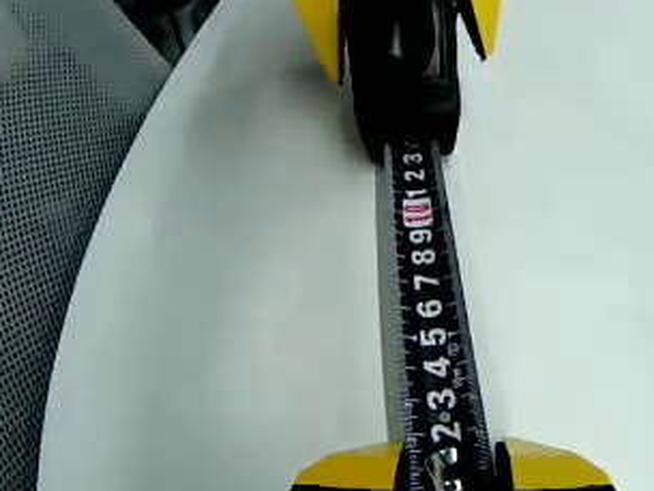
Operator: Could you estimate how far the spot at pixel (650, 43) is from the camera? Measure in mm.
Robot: 223 mm
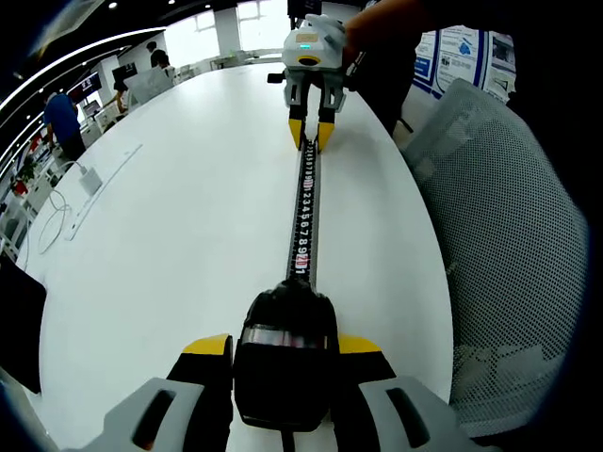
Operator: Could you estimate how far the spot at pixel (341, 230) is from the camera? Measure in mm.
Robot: 203 mm
